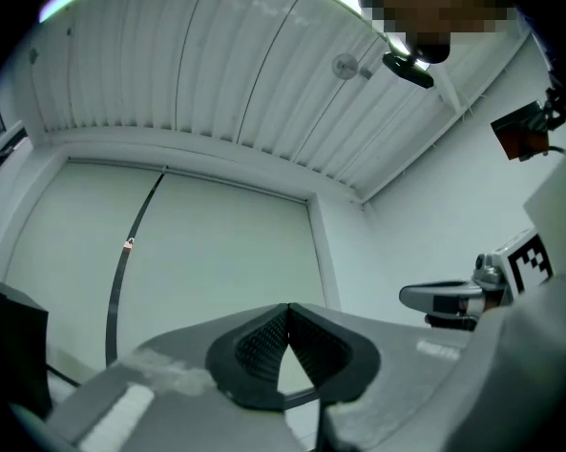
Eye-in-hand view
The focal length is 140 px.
For this image, determine the depth of pixel column 367, row 195. [centimeters] Number only.
185

Find the distance between pixel column 297, row 173 and the camera. [centimeters] Number only.
158

how far away is pixel column 292, row 188 from the camera in this shot
[centimeters] Number only.
158

Which is further off, pixel column 287, row 289 or pixel column 347, row 236?
pixel column 347, row 236

I want to know how far pixel column 385, row 277 is from the camera. [centimeters] Number only.
143

Estimate how far from the lens pixel column 365, row 277 is. [centimeters] Number only.
128

